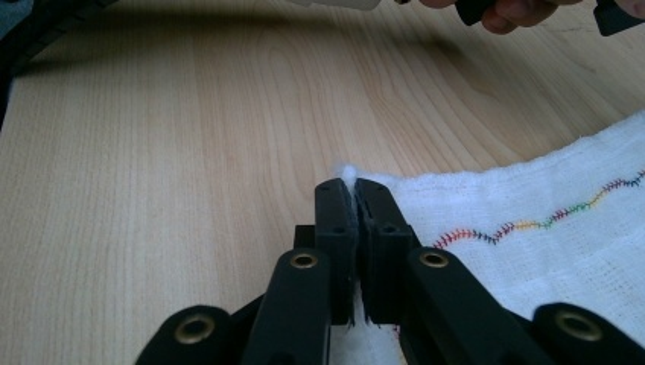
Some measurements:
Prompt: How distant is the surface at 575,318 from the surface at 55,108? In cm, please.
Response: 20.2 centimetres

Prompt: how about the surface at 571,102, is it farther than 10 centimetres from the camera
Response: yes

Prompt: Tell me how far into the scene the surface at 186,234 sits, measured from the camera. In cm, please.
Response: 13.2 centimetres

